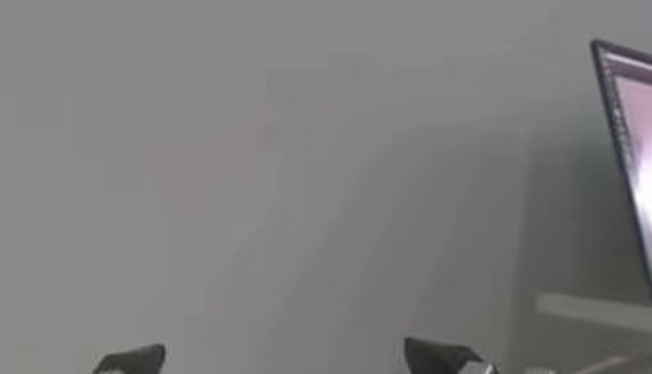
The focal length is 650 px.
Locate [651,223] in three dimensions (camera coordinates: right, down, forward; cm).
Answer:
(27.6, 3.2, 57.6)

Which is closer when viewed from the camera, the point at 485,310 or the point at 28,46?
the point at 28,46

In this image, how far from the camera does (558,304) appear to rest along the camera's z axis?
56.7 centimetres

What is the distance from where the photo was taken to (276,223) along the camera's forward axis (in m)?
0.597

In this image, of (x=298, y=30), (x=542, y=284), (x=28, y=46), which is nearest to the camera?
(x=28, y=46)

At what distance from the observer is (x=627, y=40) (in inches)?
30.04

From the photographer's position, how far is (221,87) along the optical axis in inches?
23.14

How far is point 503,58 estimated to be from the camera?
0.700 metres

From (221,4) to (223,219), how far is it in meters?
0.196

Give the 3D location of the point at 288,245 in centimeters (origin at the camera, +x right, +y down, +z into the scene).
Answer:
(-3.6, 5.4, 59.9)

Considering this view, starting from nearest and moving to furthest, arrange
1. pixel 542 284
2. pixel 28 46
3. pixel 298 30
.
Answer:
1. pixel 28 46
2. pixel 298 30
3. pixel 542 284

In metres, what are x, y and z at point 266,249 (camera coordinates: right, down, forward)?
(-0.055, 0.057, 0.592)

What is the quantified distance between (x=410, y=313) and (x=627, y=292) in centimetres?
26.5

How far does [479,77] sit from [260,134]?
9.55 inches

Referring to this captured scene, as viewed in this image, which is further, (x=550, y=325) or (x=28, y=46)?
(x=550, y=325)

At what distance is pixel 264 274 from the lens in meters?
0.589

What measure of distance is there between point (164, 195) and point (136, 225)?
3.5 centimetres

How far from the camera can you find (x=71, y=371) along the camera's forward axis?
1.711ft

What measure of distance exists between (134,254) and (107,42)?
18.6 cm

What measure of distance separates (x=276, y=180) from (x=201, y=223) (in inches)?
3.16

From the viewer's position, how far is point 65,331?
0.523 metres

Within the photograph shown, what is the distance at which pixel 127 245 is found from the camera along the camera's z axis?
1.796 ft

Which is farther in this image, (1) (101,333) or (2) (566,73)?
(2) (566,73)
